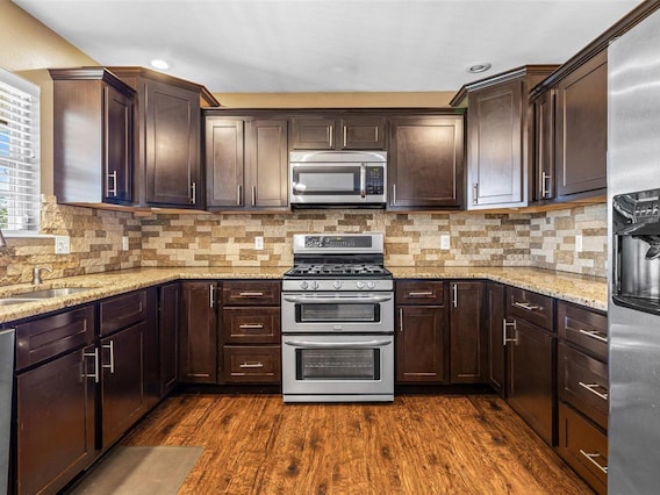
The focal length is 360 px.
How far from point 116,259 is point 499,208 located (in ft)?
10.3

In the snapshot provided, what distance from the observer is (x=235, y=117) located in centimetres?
306

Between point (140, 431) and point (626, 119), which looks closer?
point (626, 119)

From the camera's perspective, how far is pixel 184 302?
109 inches

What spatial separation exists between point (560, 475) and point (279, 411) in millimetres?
1702

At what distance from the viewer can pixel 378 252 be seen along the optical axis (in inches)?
130

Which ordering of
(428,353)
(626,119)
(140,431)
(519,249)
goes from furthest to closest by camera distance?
1. (519,249)
2. (428,353)
3. (140,431)
4. (626,119)

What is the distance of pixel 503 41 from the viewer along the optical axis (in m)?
2.50

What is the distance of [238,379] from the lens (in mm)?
2775

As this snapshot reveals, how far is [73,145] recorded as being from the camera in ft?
7.87

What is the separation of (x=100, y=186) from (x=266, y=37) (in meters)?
1.50

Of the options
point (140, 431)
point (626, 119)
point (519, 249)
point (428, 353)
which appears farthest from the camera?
point (519, 249)

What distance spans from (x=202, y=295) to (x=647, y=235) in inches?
103

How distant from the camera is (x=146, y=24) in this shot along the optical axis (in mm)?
2350

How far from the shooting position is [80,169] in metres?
2.40

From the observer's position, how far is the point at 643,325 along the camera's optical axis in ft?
3.49

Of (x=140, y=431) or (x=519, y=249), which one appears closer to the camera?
(x=140, y=431)

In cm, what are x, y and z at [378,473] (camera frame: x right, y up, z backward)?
(25, -118, -187)

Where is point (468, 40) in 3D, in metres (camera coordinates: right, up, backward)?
(0.97, 1.44, -2.48)

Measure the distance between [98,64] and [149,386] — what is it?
2494 mm

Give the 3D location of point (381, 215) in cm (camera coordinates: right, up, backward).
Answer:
(49, 30, -337)

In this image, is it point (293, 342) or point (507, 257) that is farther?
point (507, 257)

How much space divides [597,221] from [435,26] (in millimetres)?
1686
